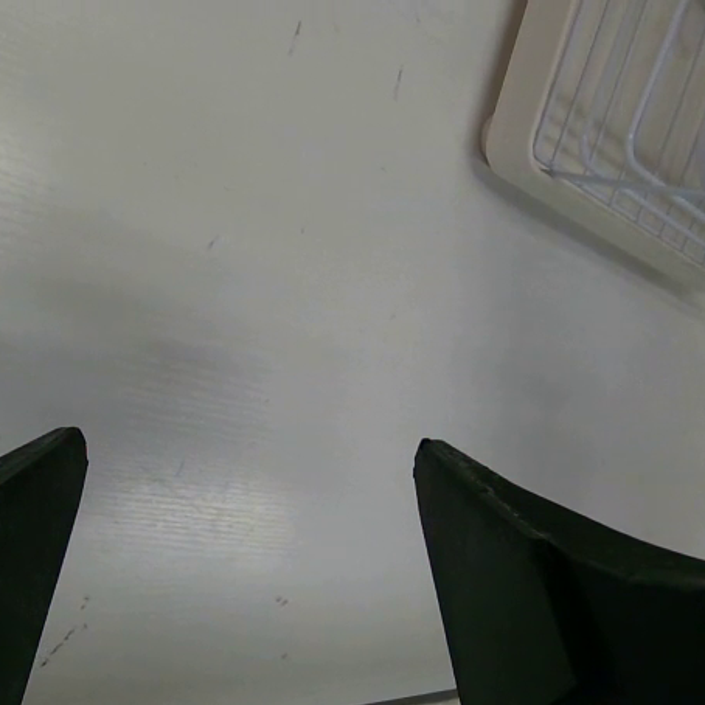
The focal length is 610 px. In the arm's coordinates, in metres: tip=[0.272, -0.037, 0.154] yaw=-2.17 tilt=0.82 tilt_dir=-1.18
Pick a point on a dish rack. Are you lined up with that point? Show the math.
Dish rack: pixel (629, 120)
Going straight down, the gripper lands at: (96, 353)
Error right in the image ~ 0.334 m
Error up in the image ~ 0.125 m
Image right, in the arm's axes = (cos(yaw), sin(yaw)) = (cos(-2.17), sin(-2.17)) = (-0.564, -0.826)
Image up, in the arm's axes = (-sin(yaw), cos(yaw)) = (0.826, -0.564)
Move = error right * image right + error up * image up = 0.334 * (-0.564, -0.826) + 0.125 * (0.826, -0.564) = (-0.085, -0.346) m
Target = tip + move = (0.272, -0.037) + (-0.085, -0.346) = (0.187, -0.383) m
Length of the move = sqrt((-0.085)**2 + (-0.346)**2) = 0.356 m
Lined up (within 0.02 m)? 0.356 >= 0.02, so no
